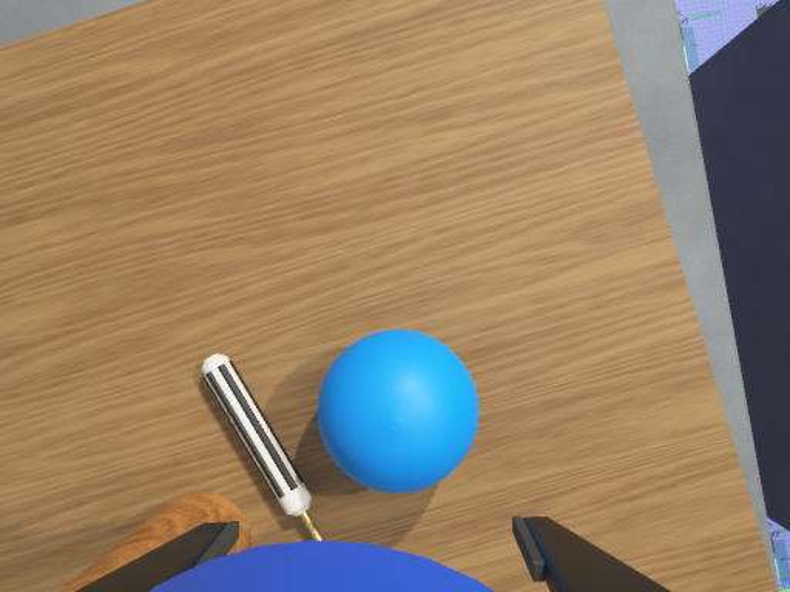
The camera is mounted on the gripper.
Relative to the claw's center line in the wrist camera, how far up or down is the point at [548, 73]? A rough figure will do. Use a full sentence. The TCP, moving up or down in the tool frame to center on the point at [548, 73], needs to go 144 millimeters up.
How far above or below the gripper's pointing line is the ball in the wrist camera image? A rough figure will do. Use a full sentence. In the wrist camera image, the vertical offset of the ball from the gripper's pointing line is 20 millimeters up.
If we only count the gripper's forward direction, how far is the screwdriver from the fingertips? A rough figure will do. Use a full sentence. Along the gripper's pointing direction, the screwdriver lies ahead of the fingertips by 88 millimeters.
